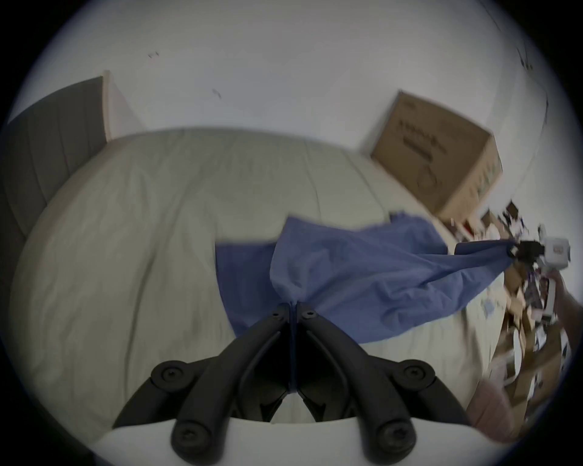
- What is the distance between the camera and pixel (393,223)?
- The depth is 38.9 cm.
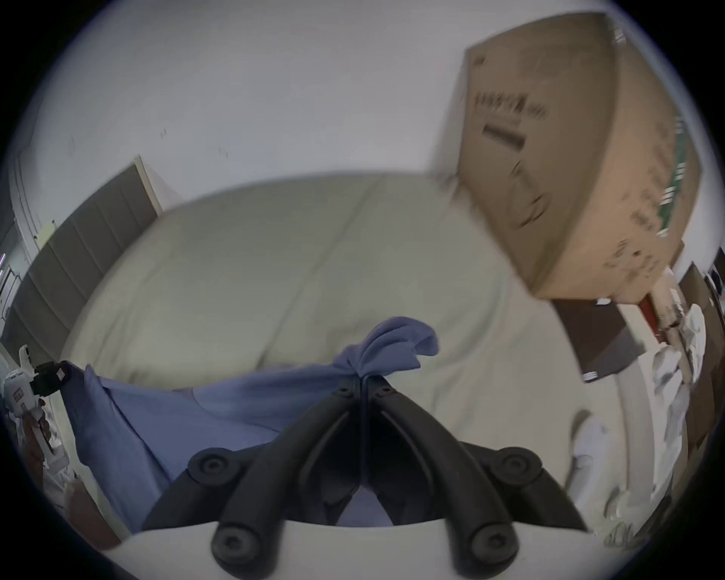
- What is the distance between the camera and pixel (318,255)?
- The depth is 37.5 cm.
